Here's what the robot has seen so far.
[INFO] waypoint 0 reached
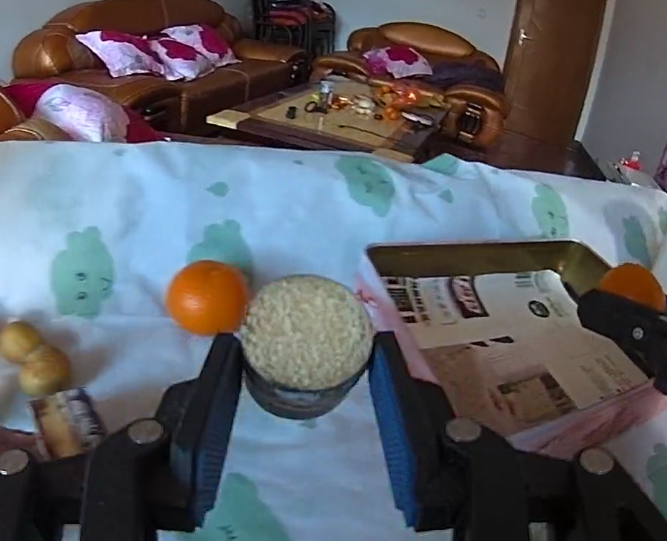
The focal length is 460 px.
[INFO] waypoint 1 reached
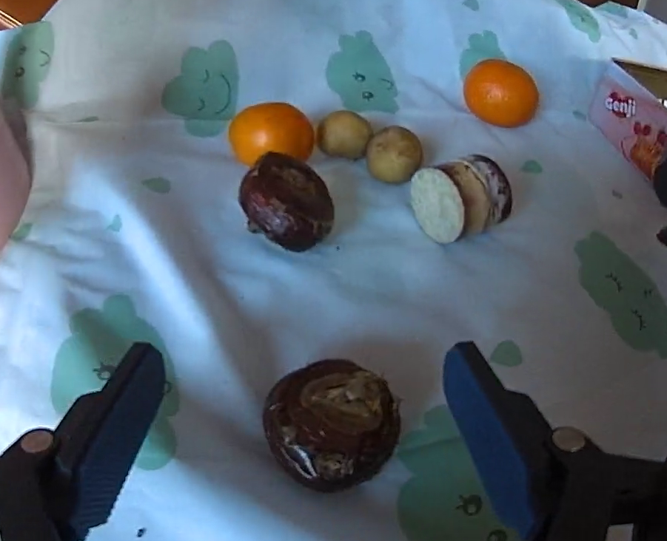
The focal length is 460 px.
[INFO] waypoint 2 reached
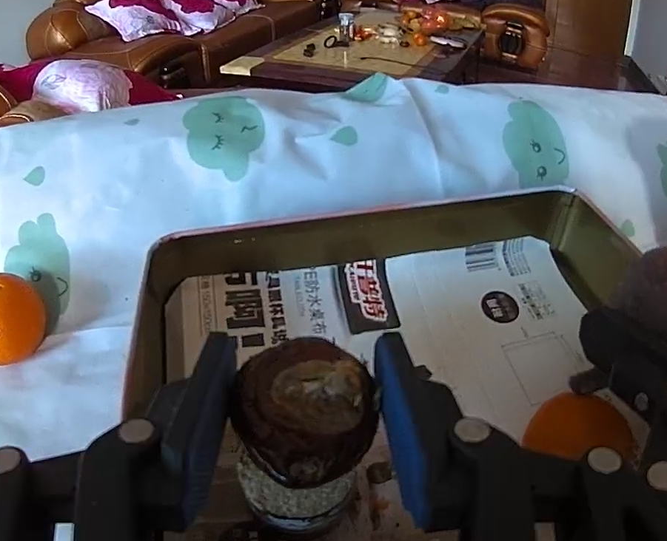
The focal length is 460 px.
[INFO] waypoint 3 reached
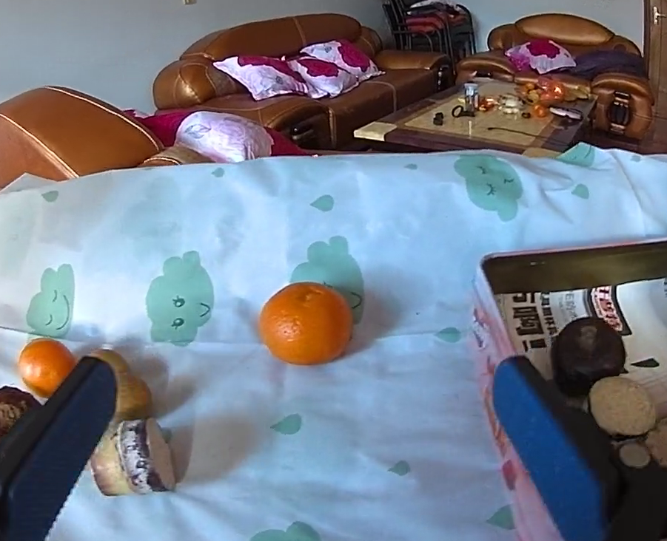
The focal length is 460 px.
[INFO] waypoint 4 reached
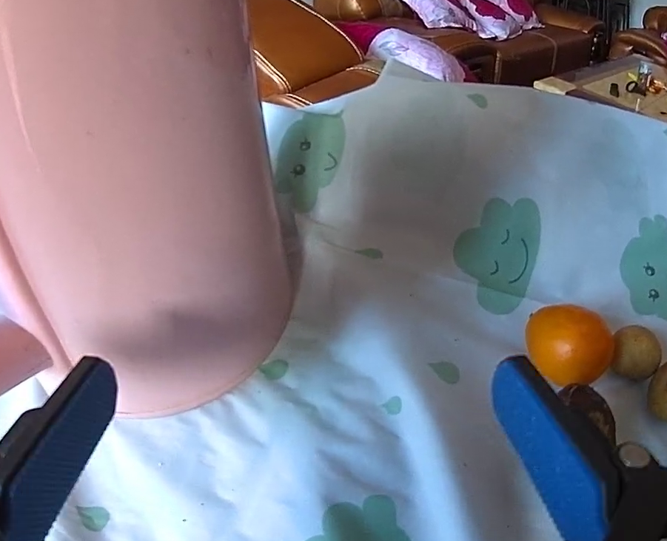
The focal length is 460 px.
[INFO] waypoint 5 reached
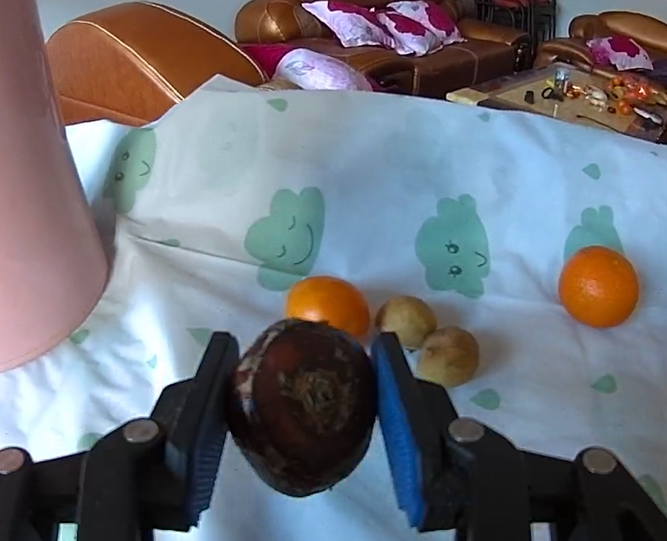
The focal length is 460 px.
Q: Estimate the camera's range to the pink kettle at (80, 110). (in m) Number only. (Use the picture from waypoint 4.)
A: 0.097
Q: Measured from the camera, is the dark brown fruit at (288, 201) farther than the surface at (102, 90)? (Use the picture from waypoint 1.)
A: no
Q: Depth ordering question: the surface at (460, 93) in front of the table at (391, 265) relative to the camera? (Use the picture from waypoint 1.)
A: no
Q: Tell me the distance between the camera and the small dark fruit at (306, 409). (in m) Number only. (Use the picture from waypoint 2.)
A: 0.099
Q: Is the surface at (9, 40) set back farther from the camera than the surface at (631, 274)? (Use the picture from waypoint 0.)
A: yes
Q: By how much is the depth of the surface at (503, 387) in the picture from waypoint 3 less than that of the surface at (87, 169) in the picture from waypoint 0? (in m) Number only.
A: 0.176
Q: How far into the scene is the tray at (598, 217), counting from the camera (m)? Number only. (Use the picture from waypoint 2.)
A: 0.184
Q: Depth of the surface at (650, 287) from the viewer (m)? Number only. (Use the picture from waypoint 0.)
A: 0.172
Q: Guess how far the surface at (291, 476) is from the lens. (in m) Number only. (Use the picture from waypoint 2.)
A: 0.097
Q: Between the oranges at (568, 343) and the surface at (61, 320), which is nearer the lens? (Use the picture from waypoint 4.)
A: surface at (61, 320)
